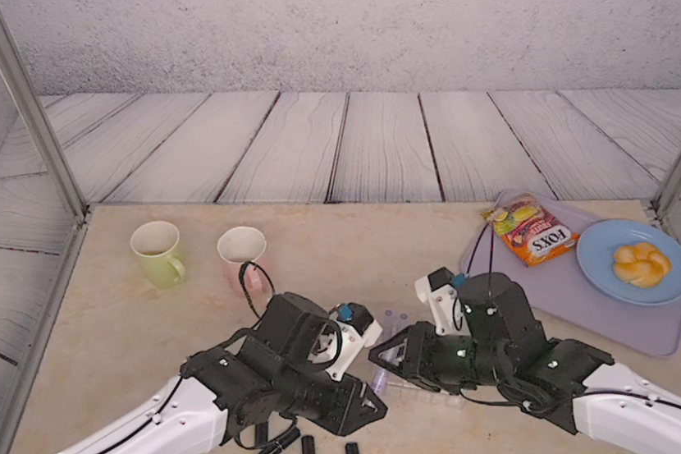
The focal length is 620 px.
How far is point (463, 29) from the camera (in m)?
0.990
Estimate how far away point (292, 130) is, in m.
1.135
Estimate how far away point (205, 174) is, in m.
1.226
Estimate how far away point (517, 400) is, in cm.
61.8
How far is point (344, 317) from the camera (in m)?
0.734
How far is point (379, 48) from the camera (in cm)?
101.7
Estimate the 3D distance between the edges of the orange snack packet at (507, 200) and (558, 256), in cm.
14.5
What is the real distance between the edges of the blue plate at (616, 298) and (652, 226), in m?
0.188
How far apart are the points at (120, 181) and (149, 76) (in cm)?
25.8
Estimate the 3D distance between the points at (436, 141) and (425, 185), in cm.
11.0
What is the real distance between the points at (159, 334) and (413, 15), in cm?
66.8
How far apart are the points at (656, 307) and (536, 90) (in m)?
0.426
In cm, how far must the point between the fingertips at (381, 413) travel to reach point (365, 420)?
4.3
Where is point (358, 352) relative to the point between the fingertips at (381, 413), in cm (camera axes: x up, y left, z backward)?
8.5, 3.1, 5.4
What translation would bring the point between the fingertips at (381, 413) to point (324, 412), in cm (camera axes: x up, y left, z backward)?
2.2, 7.0, 8.1
